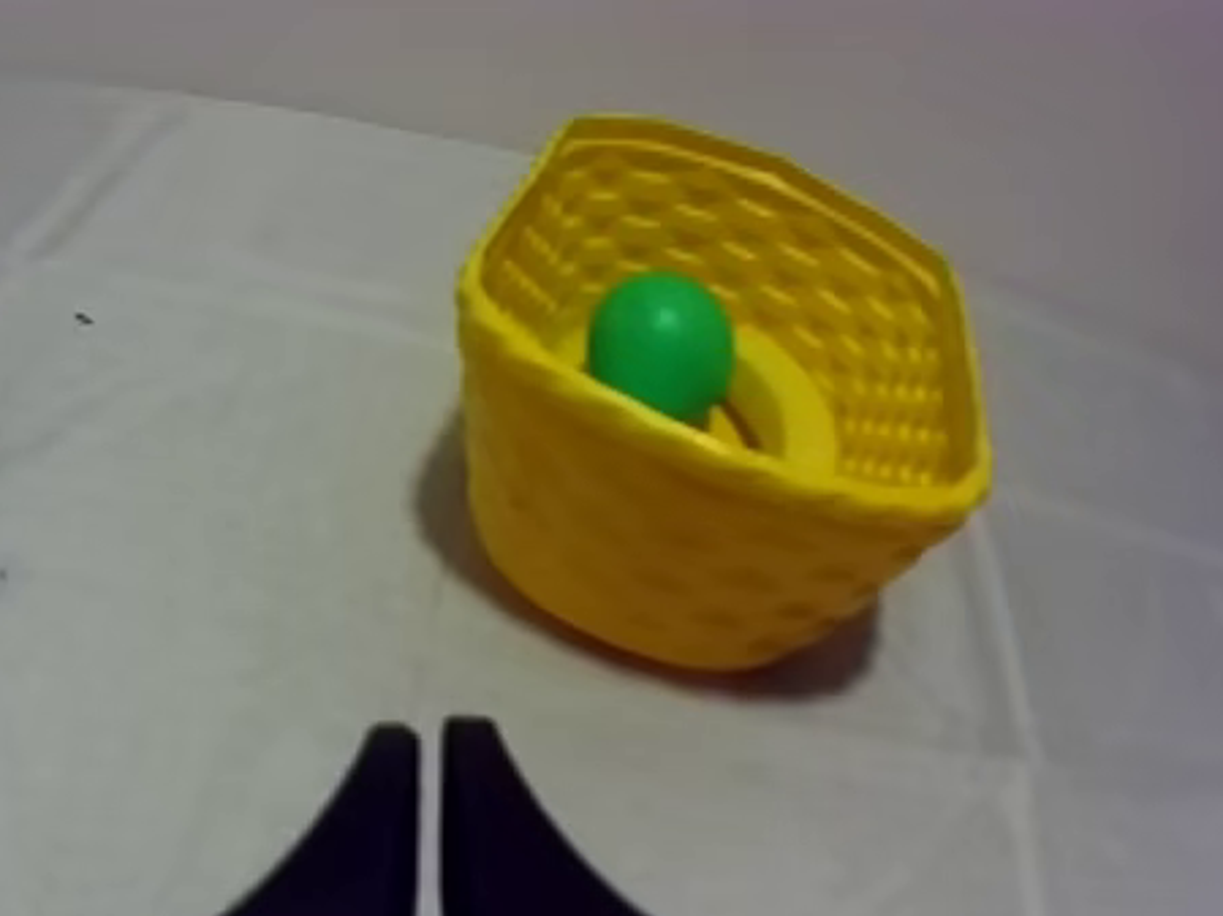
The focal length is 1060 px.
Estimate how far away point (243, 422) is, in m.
0.398
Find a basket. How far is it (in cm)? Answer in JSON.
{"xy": [672, 558], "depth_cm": 30.7}
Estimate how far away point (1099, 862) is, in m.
0.318
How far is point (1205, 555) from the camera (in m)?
0.468
